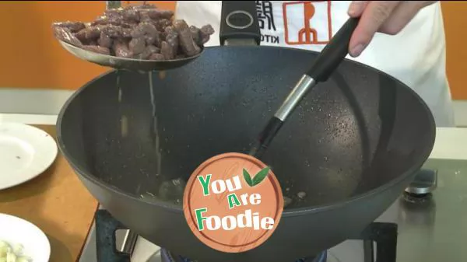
If I'm looking through this camera, how far away is the surface at (197, 204)? No need to be exact. About 70 cm.
Do you think the surface at (303, 56) or the wok rim @ (289, 211) is closer to the camera? The wok rim @ (289, 211).
please estimate depth for the surface at (161, 40)
No need to be exact. About 87 cm.
So how far away from us is the surface at (129, 63) in this picture? No need to be exact. About 84 cm.
Using depth, how far is the wok rim @ (289, 211) from the surface at (303, 56)? No need to be exact. About 29 cm.
what is distance between the surface at (129, 63) and the surface at (197, 204)
No need to be exact. About 20 cm.
